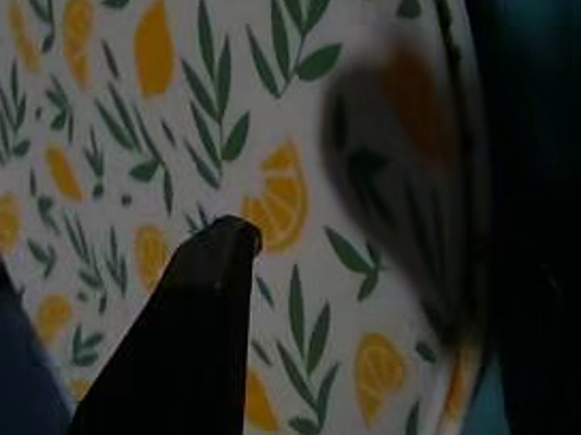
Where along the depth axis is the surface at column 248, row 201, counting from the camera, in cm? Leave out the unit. 15.8
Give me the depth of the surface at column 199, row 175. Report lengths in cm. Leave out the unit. 16.7
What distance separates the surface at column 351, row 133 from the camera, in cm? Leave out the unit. 12.3
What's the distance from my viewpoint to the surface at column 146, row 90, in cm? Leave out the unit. 17.2
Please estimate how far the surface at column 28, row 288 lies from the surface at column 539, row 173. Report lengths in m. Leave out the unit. 0.188
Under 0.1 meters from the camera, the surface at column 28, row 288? no
